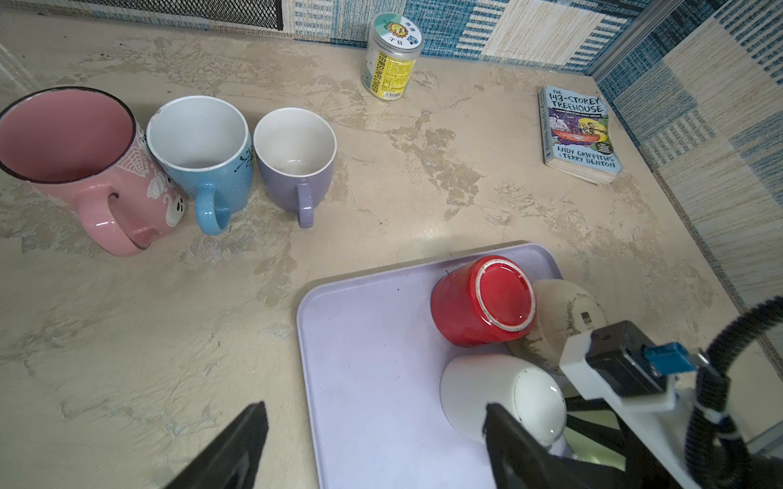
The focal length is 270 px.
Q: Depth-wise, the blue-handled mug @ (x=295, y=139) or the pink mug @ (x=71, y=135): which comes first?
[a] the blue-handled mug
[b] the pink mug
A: b
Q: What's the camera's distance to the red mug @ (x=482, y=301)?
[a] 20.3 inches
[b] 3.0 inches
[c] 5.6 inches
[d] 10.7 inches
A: d
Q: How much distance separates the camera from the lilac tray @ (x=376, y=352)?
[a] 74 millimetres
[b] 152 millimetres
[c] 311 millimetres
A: c
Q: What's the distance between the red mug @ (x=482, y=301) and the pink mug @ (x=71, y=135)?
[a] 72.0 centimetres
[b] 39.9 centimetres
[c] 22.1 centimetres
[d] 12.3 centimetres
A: b
